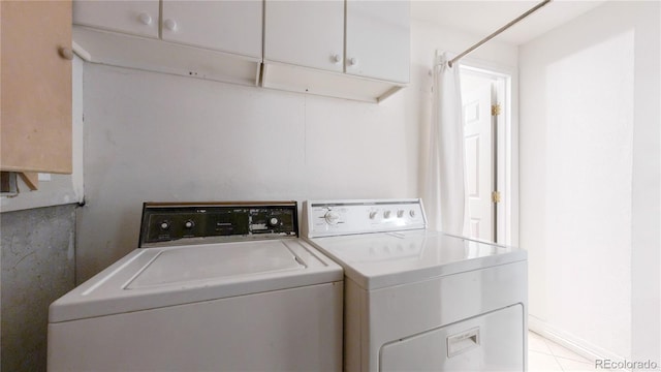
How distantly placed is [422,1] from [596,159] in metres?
1.58

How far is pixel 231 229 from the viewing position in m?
1.20

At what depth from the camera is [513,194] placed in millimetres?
2188

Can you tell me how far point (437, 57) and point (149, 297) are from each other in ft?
7.01

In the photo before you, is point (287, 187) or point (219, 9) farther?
point (287, 187)

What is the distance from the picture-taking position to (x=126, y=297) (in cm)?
60

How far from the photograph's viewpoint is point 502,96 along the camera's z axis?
86.9 inches

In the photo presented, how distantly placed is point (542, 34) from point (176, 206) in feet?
9.43

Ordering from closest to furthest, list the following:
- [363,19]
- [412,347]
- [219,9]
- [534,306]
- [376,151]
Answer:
[412,347], [219,9], [363,19], [376,151], [534,306]

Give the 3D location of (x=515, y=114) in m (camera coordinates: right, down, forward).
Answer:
(1.59, -0.62, 2.20)

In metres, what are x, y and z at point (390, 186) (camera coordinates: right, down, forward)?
(0.42, 0.00, 1.77)

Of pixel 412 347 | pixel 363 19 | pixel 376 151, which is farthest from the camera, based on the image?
pixel 376 151

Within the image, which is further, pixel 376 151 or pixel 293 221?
pixel 376 151

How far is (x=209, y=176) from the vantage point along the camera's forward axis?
136cm

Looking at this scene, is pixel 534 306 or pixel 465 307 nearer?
pixel 465 307

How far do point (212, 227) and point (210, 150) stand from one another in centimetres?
44

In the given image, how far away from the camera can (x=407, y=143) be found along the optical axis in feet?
6.01

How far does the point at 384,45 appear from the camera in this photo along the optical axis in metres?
1.33

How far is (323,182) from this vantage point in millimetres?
1581

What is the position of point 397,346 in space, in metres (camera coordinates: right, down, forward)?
(0.20, 0.48, 0.76)

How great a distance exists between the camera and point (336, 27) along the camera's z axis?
1.24 meters

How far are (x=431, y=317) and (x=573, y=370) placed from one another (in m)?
1.72

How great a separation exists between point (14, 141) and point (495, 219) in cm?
277
